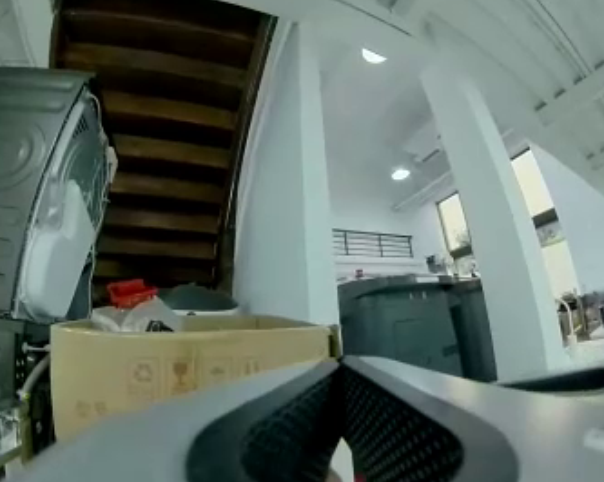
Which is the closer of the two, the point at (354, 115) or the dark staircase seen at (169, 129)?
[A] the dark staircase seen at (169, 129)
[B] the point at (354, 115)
A
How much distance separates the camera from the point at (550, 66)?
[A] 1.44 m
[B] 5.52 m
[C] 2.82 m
A
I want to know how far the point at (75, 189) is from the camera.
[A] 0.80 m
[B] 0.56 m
A
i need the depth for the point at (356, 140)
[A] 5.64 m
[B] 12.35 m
A
